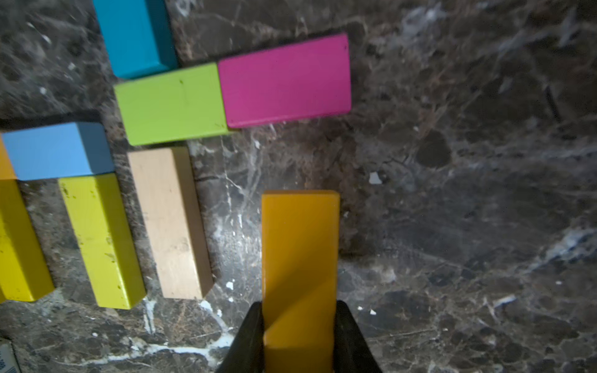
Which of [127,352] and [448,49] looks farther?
[127,352]

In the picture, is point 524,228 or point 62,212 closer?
point 524,228

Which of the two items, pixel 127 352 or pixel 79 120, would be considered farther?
pixel 127 352

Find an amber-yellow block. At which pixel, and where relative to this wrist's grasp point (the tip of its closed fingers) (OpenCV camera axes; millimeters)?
(300, 251), offset (1, -31, -20)

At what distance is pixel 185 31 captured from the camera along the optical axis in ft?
0.367

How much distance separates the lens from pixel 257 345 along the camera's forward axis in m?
0.075

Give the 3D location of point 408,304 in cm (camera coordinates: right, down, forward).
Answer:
(6.8, 6.3, 12.7)

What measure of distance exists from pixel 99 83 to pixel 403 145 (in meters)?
0.180

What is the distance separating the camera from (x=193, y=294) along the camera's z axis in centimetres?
13.5

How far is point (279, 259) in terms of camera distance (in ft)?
0.248

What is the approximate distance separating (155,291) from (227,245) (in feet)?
0.243

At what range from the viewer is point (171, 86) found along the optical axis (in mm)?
105

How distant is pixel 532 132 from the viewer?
9.6 centimetres

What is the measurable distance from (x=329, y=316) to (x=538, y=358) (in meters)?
0.142

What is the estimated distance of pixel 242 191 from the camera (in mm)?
128

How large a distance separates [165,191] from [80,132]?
0.060 metres

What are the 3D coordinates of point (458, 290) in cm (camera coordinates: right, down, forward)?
(9.3, 5.3, 11.9)

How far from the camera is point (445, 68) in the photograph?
9.6 centimetres
